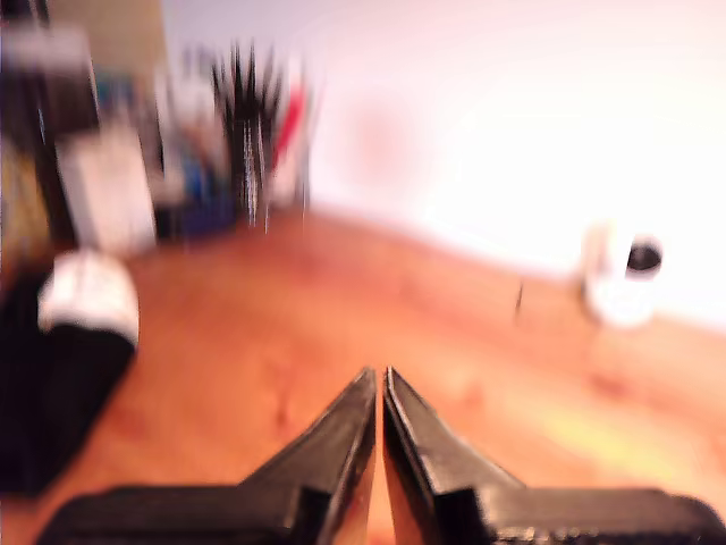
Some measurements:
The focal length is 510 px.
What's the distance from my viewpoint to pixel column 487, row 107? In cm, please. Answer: 74 centimetres.
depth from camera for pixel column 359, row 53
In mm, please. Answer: 838 millimetres.
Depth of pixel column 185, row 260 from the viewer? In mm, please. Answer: 795 millimetres.
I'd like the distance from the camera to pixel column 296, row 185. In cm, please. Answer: 103 centimetres.
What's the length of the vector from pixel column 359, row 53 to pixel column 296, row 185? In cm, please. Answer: 29 centimetres.
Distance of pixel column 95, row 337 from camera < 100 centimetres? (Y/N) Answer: Y.
